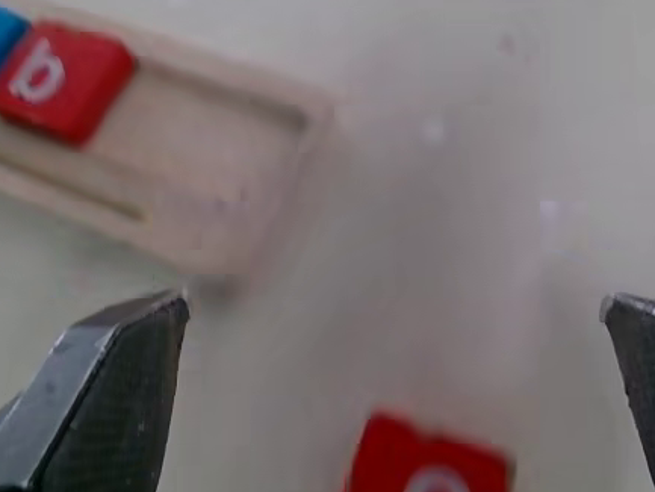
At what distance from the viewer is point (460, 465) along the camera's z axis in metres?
0.11

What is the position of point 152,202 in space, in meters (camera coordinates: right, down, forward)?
(-0.045, -0.011, 0.156)

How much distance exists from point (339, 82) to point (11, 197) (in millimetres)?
94

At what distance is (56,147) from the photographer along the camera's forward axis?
0.540 feet

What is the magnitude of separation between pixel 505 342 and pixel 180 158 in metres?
0.10

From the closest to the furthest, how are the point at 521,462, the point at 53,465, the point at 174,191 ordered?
the point at 53,465, the point at 521,462, the point at 174,191

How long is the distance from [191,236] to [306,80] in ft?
0.18

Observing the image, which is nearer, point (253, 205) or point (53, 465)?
point (53, 465)

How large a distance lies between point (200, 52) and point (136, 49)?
1.9cm

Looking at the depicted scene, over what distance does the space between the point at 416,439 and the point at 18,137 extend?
13.4 centimetres

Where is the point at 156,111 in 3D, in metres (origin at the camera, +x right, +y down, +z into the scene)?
(-0.048, -0.037, 0.169)

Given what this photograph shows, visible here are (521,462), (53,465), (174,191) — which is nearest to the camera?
(53,465)

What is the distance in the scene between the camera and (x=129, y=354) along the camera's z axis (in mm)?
75

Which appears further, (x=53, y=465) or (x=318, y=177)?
(x=318, y=177)

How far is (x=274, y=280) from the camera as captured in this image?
0.14 m

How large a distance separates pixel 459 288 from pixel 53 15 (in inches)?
5.95

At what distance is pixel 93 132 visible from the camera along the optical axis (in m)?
0.17

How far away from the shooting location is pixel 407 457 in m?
0.12

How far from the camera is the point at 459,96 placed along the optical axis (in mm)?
164

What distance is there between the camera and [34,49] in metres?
0.17

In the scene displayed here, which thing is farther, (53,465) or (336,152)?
(336,152)

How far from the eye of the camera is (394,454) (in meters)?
0.12

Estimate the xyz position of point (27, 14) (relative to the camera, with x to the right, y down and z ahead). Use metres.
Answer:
(-0.095, -0.073, 0.193)
